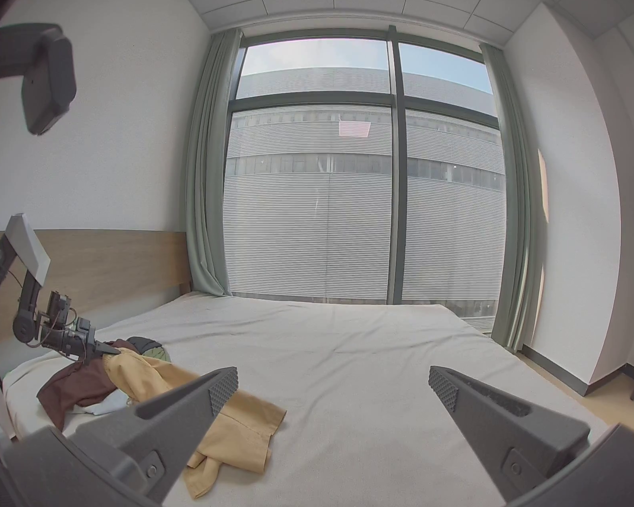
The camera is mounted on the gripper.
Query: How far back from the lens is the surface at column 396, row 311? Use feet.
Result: 4.1
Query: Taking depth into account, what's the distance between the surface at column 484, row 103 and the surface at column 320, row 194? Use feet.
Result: 6.0
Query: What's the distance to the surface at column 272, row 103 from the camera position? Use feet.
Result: 5.1
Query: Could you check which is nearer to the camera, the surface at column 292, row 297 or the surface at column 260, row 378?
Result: surface at column 260, row 378
